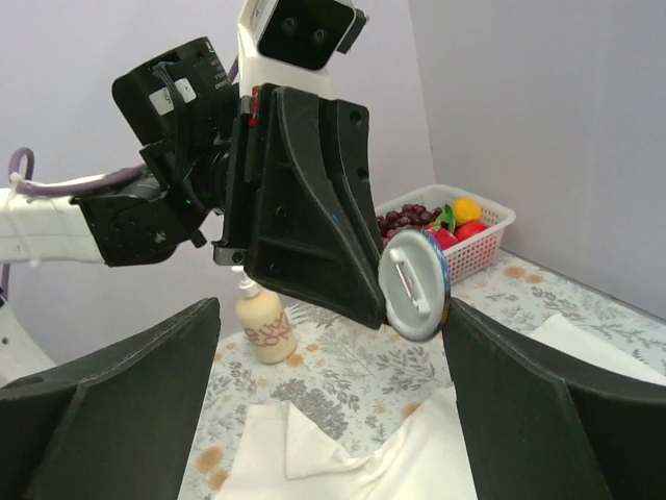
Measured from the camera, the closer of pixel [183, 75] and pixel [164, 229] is pixel [183, 75].
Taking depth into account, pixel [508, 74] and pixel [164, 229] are 62.9 centimeters apart.
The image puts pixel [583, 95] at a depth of 57.8 centimeters.
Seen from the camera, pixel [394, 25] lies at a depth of 80.5 centimeters.
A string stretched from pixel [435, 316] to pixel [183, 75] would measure 21.0 centimeters.
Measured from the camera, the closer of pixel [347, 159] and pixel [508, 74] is pixel [347, 159].
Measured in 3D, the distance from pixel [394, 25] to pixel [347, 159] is 73.0 centimeters.
